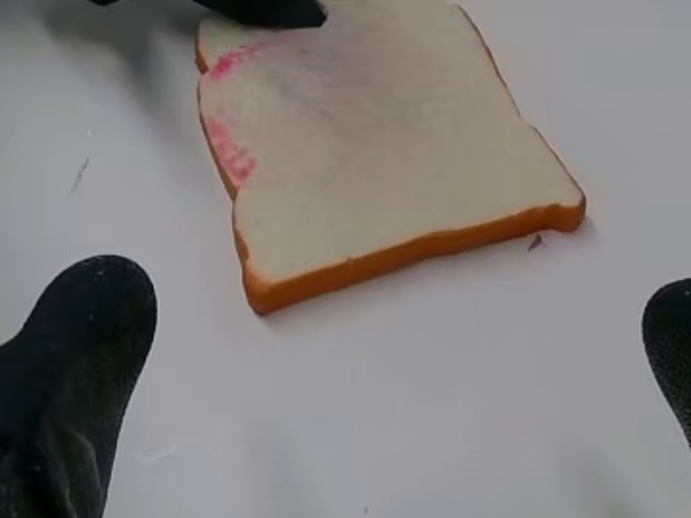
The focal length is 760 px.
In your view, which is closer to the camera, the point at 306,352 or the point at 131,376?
the point at 131,376

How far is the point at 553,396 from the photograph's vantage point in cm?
20.8

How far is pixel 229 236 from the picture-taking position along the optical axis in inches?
9.41

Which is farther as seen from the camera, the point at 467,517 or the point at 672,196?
the point at 672,196

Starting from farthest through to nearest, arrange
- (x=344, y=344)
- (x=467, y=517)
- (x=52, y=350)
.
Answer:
1. (x=344, y=344)
2. (x=467, y=517)
3. (x=52, y=350)

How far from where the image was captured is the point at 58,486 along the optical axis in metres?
0.070

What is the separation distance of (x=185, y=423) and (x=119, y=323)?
0.120 metres

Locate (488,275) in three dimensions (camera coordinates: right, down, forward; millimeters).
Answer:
(43, 5, 229)

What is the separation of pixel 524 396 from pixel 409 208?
0.212 ft

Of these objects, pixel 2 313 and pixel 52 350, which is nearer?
pixel 52 350

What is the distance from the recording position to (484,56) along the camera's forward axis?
26.6cm

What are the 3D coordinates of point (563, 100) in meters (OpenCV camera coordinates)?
(0.077, -0.056, 0.269)

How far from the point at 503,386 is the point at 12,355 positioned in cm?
15.5

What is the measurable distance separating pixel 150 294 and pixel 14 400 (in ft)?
0.107

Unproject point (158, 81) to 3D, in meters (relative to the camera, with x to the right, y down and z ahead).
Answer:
(-0.069, -0.065, 0.277)

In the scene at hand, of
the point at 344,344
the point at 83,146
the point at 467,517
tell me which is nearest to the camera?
the point at 467,517

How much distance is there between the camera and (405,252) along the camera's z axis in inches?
8.85

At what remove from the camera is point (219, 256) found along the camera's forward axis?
235mm

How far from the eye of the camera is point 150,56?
28.4 centimetres

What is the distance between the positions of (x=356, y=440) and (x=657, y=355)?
0.369 ft

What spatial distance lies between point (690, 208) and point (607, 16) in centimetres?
9.3

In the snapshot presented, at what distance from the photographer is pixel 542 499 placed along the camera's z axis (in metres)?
0.193

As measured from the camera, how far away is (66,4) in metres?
0.303
